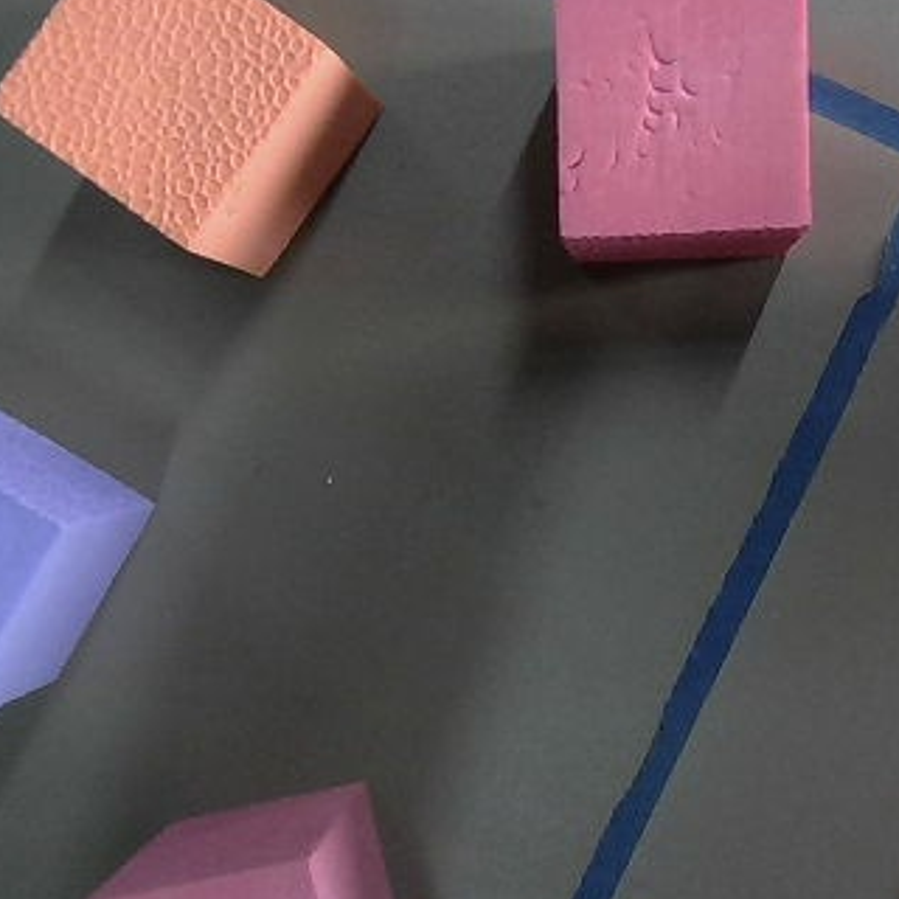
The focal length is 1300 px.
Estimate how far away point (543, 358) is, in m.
0.368
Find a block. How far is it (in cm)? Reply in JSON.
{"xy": [164, 80], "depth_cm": 31.1}
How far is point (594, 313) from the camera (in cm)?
36.7
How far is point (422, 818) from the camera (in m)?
0.373
